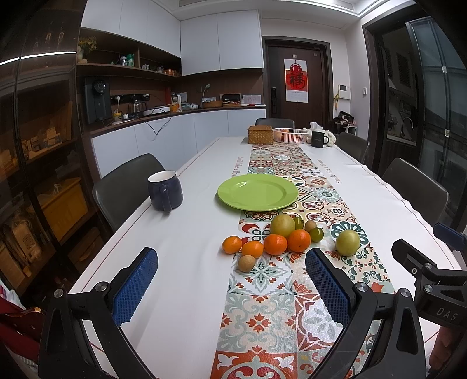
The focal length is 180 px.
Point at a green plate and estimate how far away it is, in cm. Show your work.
Position in the image: (256, 192)
Opposite edges: (217, 192), (298, 192)
Apparent size = 298 - 217 = 81 px
Real size ≈ 21.8 cm
Distance = focal length * real size / apparent size = 180 * 21.8 / 81 = 48.4 cm
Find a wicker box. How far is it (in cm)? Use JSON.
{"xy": [260, 134], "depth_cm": 106.2}
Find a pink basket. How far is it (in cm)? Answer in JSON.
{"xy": [282, 134], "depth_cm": 108.9}
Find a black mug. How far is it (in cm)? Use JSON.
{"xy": [164, 186], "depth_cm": 41.4}
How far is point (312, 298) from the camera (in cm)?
21.3
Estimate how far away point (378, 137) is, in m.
1.466
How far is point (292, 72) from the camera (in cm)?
199.3
